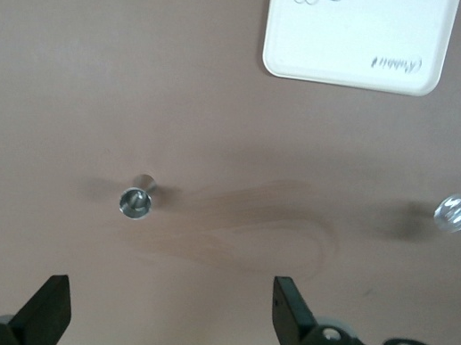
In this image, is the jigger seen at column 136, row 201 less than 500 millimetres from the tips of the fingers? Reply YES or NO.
YES

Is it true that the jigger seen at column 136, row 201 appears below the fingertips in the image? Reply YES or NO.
NO

